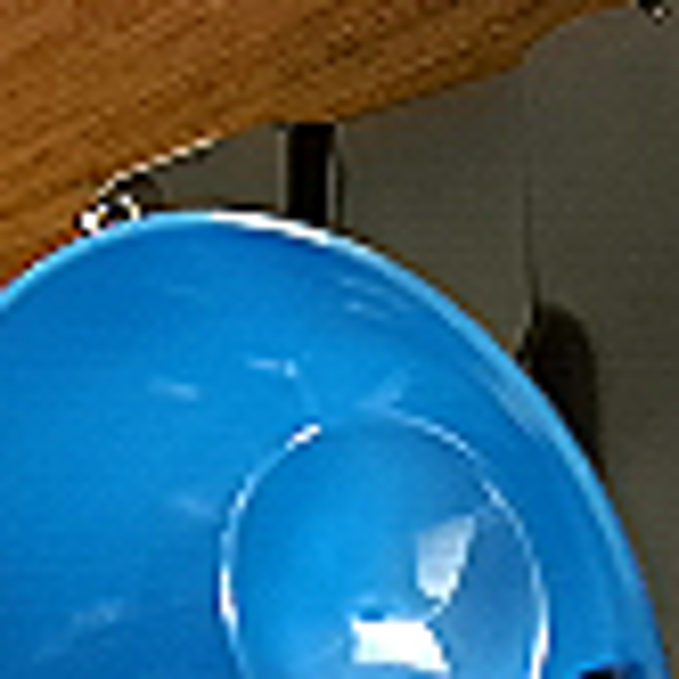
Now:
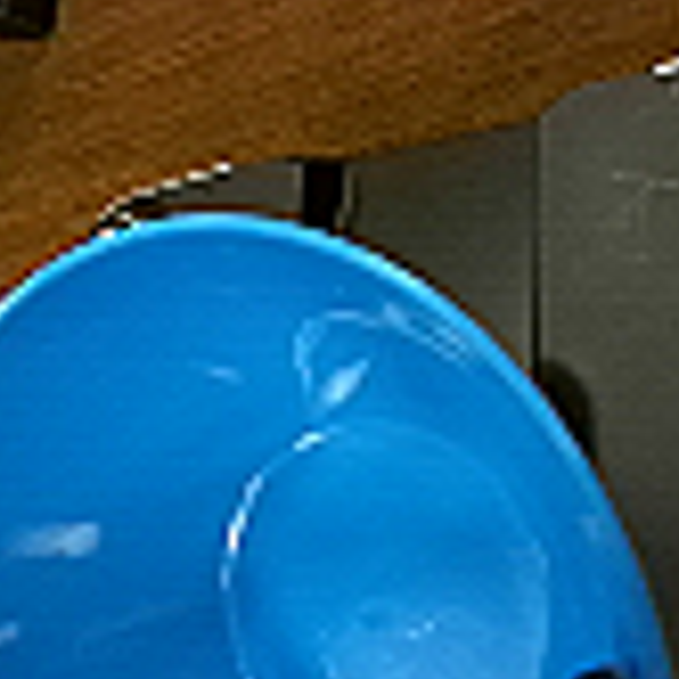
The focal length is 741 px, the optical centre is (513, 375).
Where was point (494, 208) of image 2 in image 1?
[484, 158]
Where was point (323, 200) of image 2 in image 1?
[311, 164]
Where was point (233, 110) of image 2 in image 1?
[215, 81]
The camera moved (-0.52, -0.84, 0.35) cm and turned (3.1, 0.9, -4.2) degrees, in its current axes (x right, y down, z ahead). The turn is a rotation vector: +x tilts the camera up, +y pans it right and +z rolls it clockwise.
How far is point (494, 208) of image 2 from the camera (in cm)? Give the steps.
Match in image 1: (484, 158)
Lens distortion: small
With the camera's turn undone = (484, 158) rotated by (-3.1, -0.9, 4.2) degrees = (487, 199)
Parallax in y = 199 - 208 = -9 px, too small to triangulate
Estimated depth ~ 54.8 cm
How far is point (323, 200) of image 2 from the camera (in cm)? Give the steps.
Match in image 1: (311, 164)
Lens distortion: small
With the camera's turn undone = (311, 164) rotated by (-3.1, -0.9, 4.2) degrees = (316, 191)
Parallax in y = 191 - 200 = -9 px, too small to triangulate
Estimated depth ~ 60.5 cm
